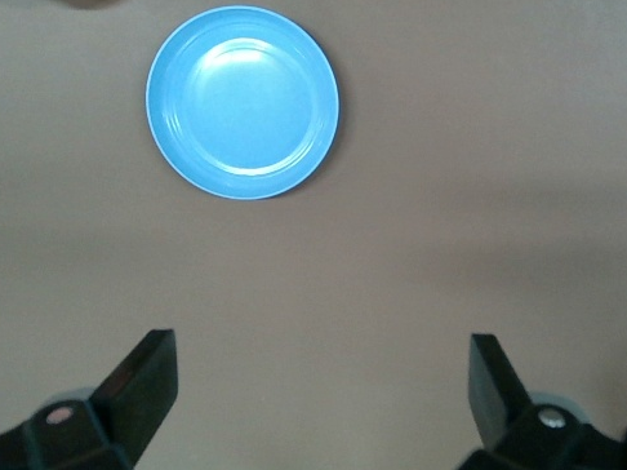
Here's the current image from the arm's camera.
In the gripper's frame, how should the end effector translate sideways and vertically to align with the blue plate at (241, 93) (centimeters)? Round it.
left: 11 cm / up: 9 cm
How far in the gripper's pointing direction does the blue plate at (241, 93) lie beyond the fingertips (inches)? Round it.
15 in
